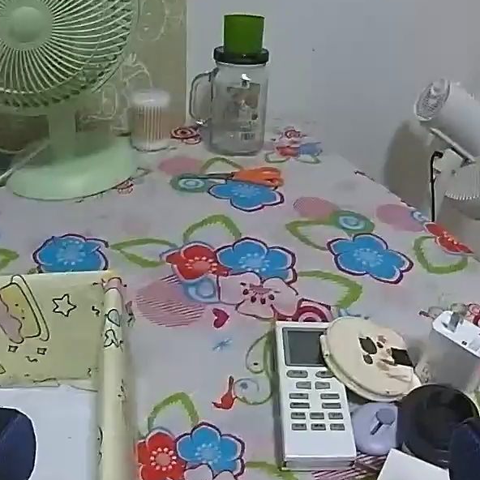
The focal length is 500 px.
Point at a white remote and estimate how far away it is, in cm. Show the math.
Location: (311, 394)
Edges: (277, 397), (346, 394)
Size in the image = sqrt((346 - 277)**2 + (397 - 394)**2) = 69 px
Real size ~ 4.5 cm
Depth = focal length * real size / size in the image = 500 * 4.5 / 69 = 32.6 cm
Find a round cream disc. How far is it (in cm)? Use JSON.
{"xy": [372, 357], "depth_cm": 33.9}
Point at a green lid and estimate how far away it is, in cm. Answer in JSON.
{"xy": [243, 34], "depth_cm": 57.3}
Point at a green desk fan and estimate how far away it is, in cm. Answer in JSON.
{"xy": [36, 45], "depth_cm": 40.2}
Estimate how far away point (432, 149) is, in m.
1.026
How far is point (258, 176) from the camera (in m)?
0.607
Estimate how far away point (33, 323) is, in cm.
27.9
